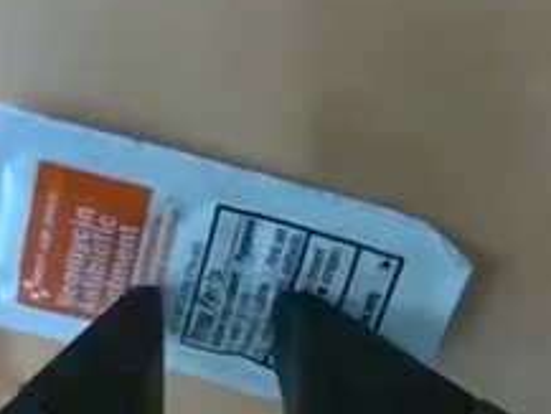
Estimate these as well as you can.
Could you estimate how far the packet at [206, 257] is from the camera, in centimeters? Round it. 10 cm
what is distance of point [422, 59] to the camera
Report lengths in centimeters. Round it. 9 cm
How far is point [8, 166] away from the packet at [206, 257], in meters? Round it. 0.03 m
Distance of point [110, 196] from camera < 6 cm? No
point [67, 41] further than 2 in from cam Yes
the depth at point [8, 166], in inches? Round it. 4 in
